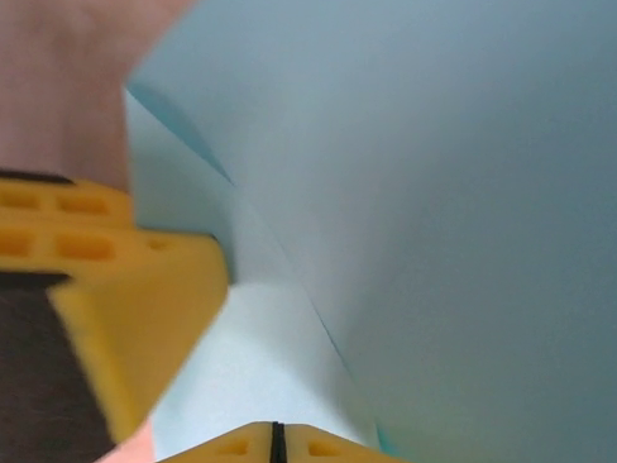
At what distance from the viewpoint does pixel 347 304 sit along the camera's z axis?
98 mm

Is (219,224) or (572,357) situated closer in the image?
(572,357)

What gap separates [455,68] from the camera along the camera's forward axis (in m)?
0.081

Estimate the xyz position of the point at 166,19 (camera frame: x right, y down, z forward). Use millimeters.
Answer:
(-29, -43, 100)

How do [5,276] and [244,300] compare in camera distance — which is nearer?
[5,276]

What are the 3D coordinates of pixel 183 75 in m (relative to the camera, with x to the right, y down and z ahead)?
(-0.026, -0.032, 0.102)

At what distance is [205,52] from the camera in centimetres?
9.9

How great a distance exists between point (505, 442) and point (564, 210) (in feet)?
0.153

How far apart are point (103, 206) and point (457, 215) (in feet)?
0.239

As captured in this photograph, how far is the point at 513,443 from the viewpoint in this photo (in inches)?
3.76

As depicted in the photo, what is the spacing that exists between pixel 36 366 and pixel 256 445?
0.121 ft

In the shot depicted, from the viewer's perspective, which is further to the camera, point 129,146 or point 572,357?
point 129,146

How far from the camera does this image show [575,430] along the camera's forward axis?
0.295ft

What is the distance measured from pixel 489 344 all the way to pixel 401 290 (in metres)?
0.019

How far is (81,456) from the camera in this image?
8.5 cm

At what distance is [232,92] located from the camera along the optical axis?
99 millimetres

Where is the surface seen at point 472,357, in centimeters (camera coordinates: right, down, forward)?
(3.0, 2.3, 9.2)

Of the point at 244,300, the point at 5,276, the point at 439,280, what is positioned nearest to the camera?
the point at 5,276

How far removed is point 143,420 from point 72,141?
0.237ft

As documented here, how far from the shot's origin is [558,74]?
0.076m

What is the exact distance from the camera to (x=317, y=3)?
0.087m

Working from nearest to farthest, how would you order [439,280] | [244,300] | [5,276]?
[5,276] < [439,280] < [244,300]

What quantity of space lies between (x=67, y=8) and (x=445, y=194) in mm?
92
